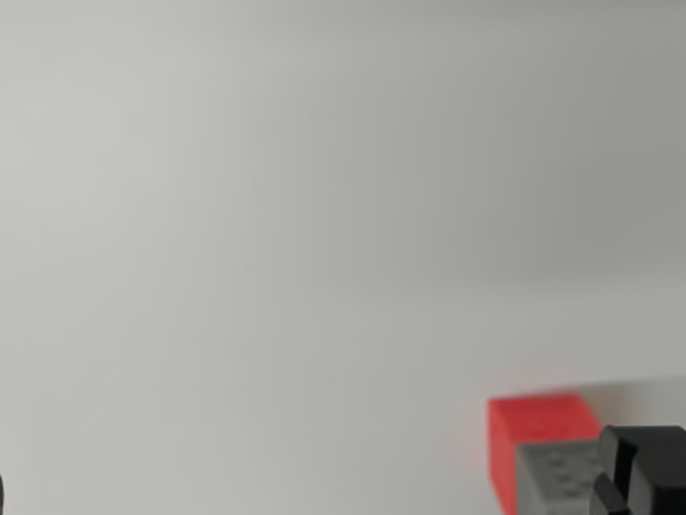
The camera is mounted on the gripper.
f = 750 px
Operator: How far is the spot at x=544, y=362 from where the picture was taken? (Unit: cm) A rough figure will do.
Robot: 45 cm
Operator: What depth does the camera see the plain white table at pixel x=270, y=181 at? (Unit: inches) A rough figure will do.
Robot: 16 in
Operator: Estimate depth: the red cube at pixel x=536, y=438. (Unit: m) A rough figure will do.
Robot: 0.42 m
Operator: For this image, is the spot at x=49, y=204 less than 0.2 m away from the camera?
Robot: No
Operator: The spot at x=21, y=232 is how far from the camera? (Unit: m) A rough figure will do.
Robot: 0.42 m
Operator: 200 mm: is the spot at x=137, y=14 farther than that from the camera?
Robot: Yes
